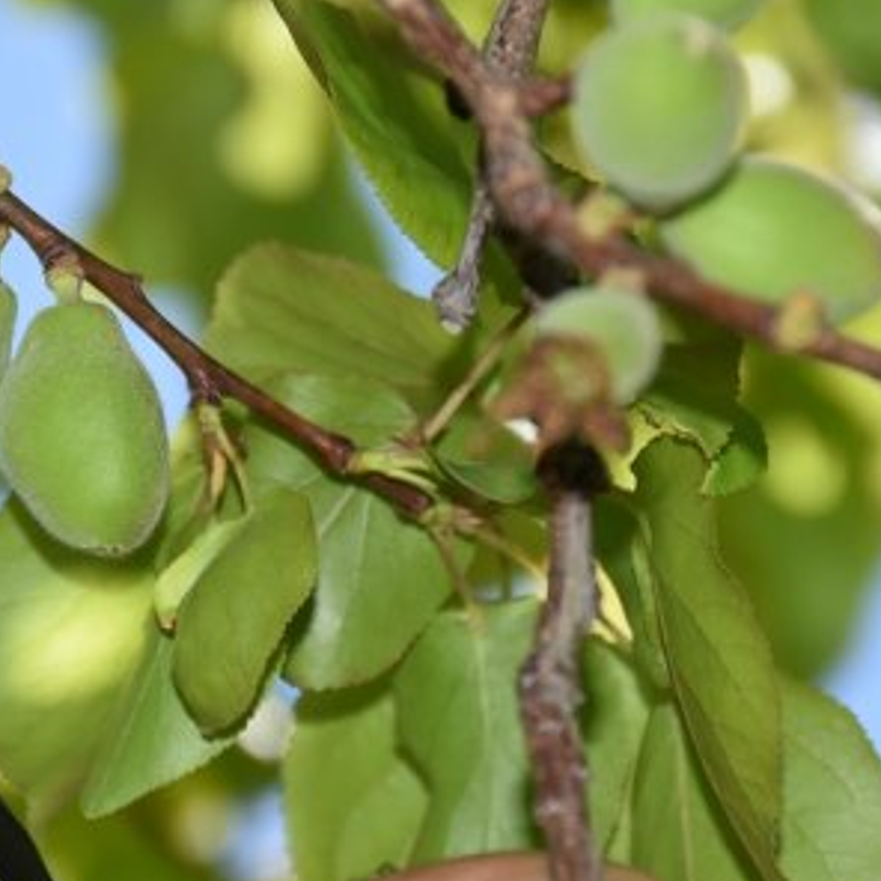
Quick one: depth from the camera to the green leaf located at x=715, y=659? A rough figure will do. That's 19 in.
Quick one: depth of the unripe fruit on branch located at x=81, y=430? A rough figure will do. That's 19 in.
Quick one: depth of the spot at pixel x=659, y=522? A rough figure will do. That's 19 in.
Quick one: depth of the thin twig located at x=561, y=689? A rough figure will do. That's 16 in.
